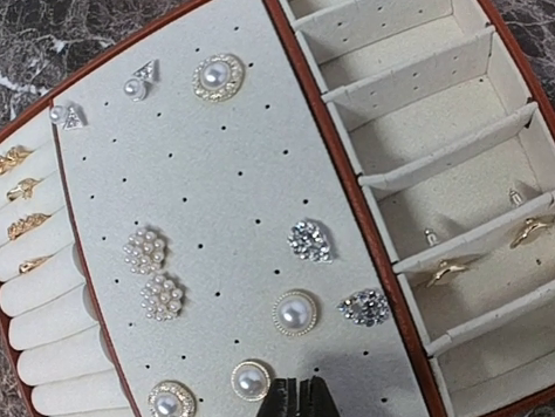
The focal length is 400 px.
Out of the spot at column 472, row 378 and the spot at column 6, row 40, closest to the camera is the spot at column 472, row 378.
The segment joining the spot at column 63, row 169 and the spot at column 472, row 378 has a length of 6.1 inches.
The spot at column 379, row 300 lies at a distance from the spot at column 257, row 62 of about 2.9 inches.
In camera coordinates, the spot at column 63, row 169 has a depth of 5.1 inches.
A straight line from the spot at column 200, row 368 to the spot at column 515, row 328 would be 3.8 inches long.
